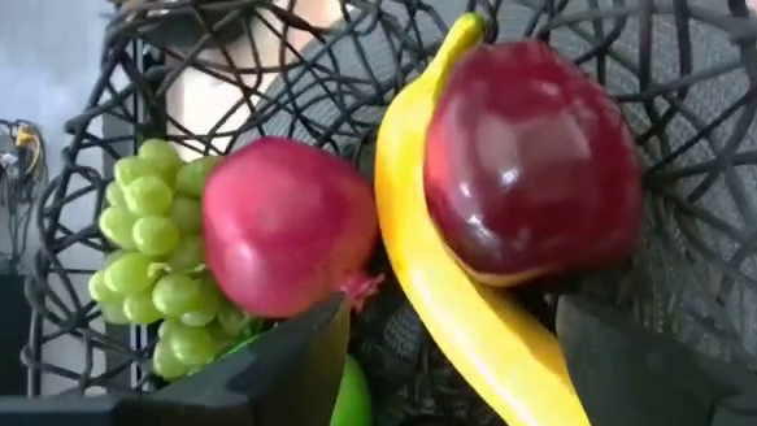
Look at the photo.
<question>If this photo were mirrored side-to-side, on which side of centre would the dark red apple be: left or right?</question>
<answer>left</answer>
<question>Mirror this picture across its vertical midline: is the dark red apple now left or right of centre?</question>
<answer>left</answer>
